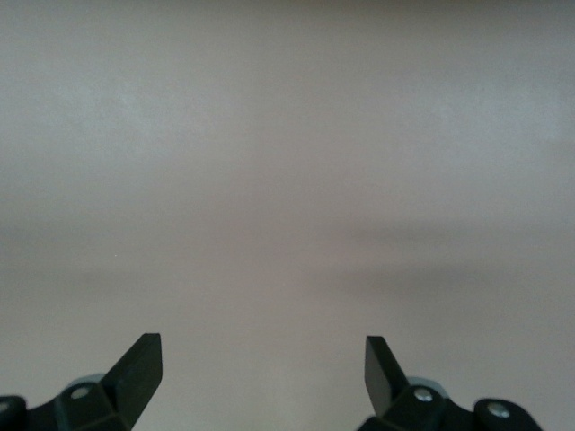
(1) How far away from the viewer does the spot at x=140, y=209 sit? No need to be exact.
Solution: 56 centimetres
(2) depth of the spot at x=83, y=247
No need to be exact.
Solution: 56 centimetres
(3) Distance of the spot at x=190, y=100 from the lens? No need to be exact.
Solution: 53 centimetres
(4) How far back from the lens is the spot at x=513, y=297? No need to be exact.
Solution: 60 centimetres
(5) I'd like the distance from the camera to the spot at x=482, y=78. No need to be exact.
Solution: 54 centimetres
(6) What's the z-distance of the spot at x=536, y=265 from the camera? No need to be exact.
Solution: 59 centimetres
